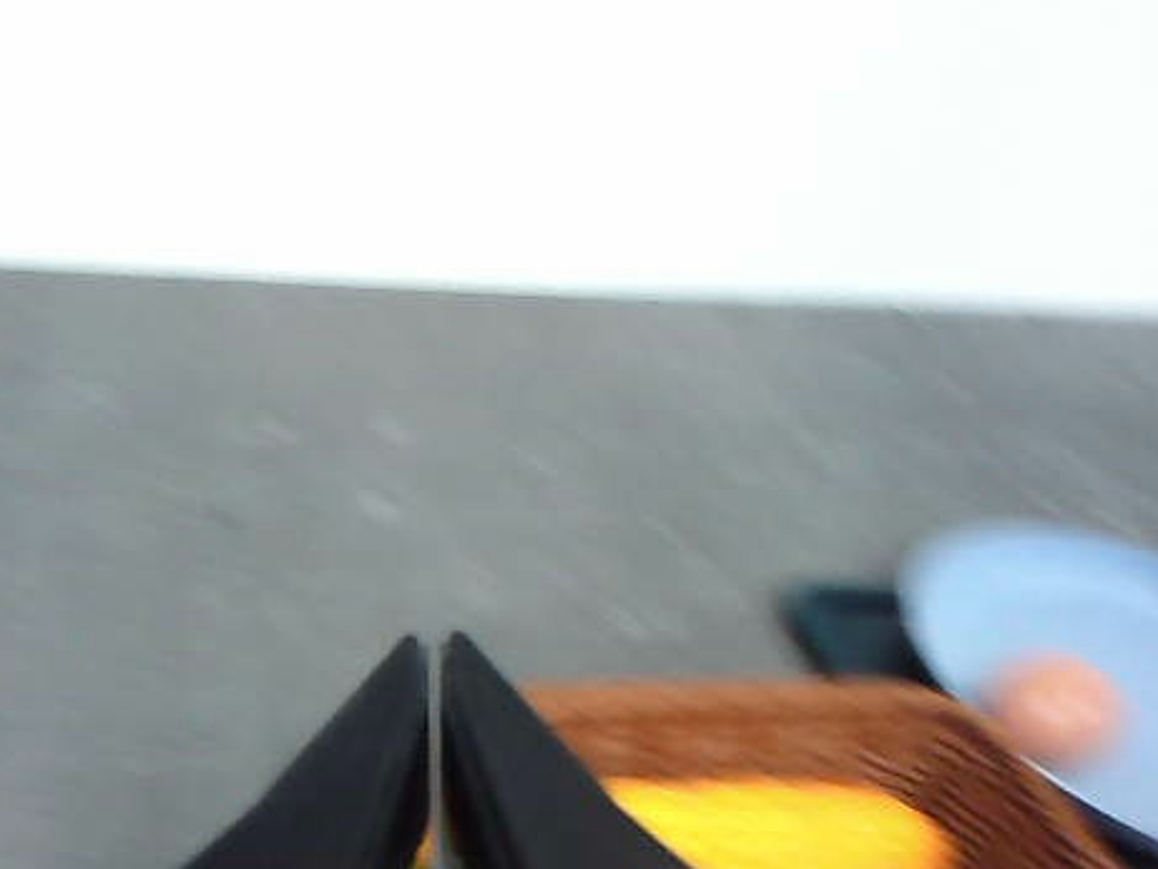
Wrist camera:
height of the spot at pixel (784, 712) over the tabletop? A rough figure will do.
Approximately 6 centimetres
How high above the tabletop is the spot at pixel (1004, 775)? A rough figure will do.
Approximately 6 centimetres
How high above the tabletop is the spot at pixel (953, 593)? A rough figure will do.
Approximately 2 centimetres
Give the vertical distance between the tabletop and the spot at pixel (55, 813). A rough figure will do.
Approximately 0 centimetres
